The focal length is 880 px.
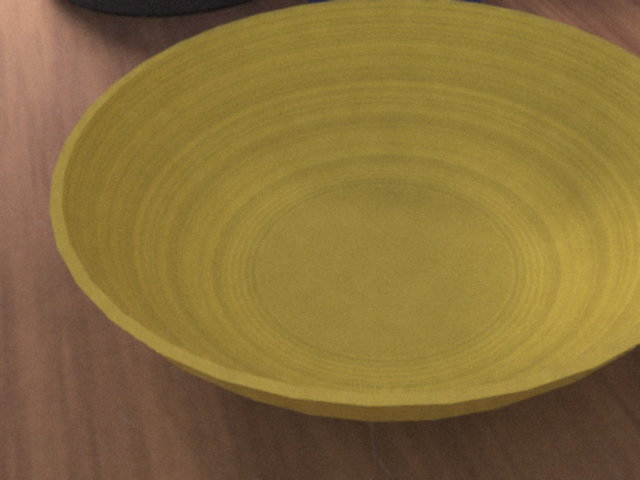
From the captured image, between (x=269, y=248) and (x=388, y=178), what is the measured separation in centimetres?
5.0

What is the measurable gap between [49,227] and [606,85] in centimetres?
17.9

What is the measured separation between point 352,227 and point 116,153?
0.242 ft

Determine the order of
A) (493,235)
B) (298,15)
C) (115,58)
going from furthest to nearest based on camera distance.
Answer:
(115,58)
(298,15)
(493,235)

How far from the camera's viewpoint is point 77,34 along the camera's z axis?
38.5 cm

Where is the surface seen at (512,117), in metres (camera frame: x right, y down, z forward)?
(0.062, -0.039, 0.282)

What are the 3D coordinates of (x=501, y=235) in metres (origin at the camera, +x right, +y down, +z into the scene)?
(0.055, -0.001, 0.263)

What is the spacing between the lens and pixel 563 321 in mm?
227

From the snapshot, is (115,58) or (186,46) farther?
(115,58)

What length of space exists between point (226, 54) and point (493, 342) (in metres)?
0.13

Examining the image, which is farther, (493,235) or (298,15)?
(298,15)

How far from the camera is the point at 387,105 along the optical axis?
0.970 feet

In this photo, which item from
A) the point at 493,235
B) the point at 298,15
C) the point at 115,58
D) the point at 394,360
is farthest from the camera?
the point at 115,58

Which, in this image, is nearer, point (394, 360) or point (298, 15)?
point (394, 360)

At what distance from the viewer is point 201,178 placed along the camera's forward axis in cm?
27.2

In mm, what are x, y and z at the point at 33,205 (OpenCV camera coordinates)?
(-96, -12, 293)

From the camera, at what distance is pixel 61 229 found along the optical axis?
8.23 inches

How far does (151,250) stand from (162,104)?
52mm

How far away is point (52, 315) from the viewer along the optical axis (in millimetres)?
253

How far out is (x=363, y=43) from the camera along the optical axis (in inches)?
11.63

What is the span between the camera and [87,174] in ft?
0.78

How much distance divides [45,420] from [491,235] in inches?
5.38

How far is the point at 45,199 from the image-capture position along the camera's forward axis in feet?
0.97
